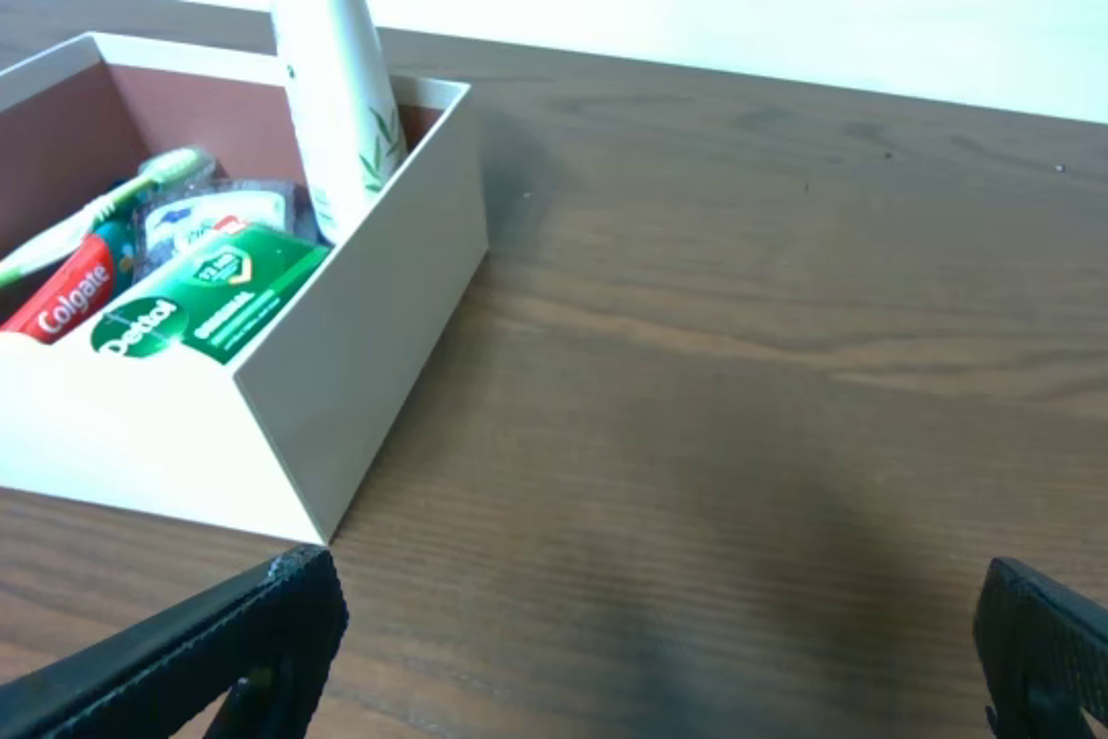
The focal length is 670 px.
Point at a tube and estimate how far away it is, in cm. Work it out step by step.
Position in the image: (333, 103)
Opposite edges: (295, 125), (395, 103)
Span in pixels = sqrt((395 - 295)**2 + (125 - 103)**2) = 102 px
True span ~ 4.1 cm
Depth = focal length * true span / span in pixels = 670 * 4.1 / 102 = 26.9 cm
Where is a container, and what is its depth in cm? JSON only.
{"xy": [376, 391], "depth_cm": 26.1}
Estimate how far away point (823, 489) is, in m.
0.275
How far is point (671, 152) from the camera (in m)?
0.459
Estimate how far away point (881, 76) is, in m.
0.554
